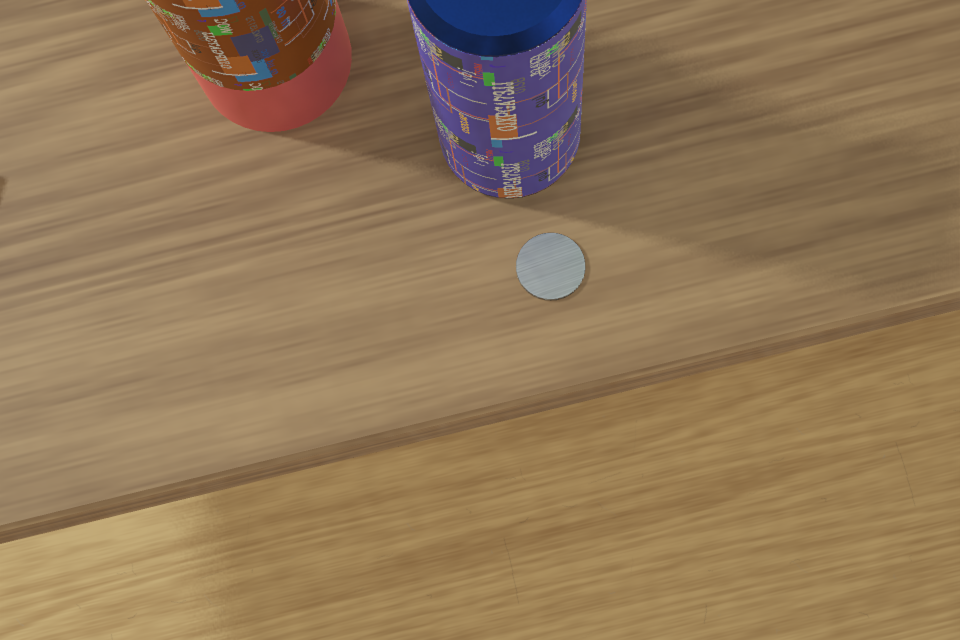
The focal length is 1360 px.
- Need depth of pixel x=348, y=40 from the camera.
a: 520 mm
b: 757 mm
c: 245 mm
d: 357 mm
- a: 520 mm
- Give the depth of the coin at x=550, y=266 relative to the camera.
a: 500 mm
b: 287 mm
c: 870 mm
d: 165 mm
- a: 500 mm
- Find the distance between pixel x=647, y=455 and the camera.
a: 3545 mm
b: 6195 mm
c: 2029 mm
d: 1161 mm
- d: 1161 mm
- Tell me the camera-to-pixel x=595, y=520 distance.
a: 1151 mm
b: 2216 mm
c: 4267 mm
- a: 1151 mm
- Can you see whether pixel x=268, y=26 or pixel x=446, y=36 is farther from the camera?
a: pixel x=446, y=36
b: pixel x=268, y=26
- b: pixel x=268, y=26
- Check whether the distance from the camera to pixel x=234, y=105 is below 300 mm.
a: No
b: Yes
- a: No
